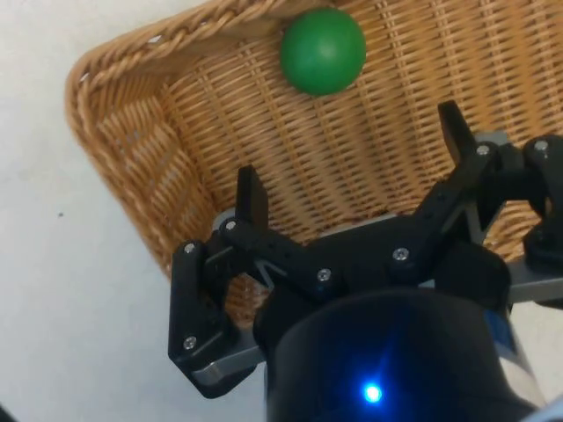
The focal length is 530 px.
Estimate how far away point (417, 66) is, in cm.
29.8
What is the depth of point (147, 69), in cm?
27.0
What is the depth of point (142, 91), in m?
0.290
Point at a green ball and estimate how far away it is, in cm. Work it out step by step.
Pixel: (324, 50)
Edges: (280, 51), (365, 51)
Size in pixels = 365 − 280 = 85 px
Actual size ≈ 4.4 cm
Depth = focal length × actual size ÷ size in pixels = 530 × 4.4 ÷ 85 = 27.4 cm
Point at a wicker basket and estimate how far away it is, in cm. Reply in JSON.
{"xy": [124, 141], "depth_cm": 28.6}
